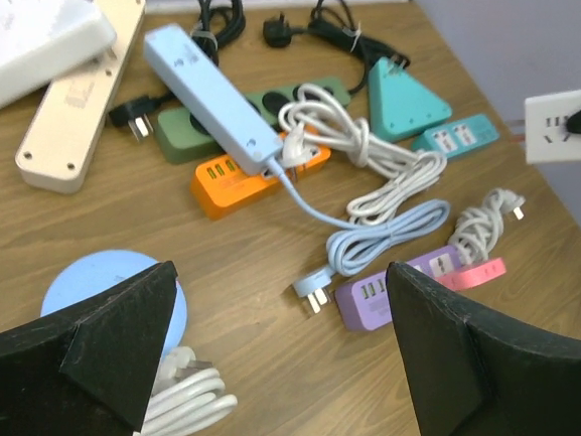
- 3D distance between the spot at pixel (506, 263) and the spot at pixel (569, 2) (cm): 41.9
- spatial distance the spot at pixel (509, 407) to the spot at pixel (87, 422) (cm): 8.7
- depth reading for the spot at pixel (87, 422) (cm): 8.8
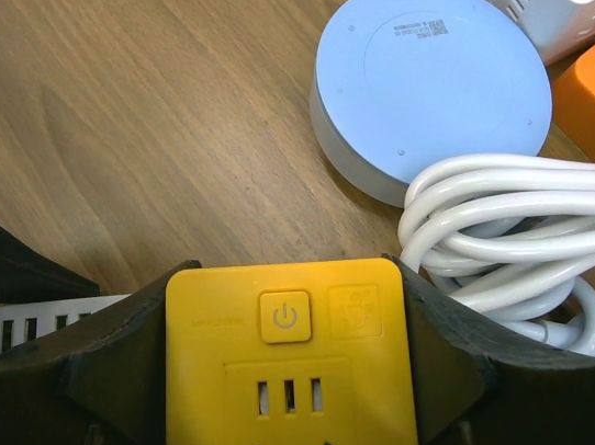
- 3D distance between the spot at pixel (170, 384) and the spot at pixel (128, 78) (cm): 17.4
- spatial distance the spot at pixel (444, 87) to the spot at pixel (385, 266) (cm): 9.4
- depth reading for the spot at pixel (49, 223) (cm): 21.1
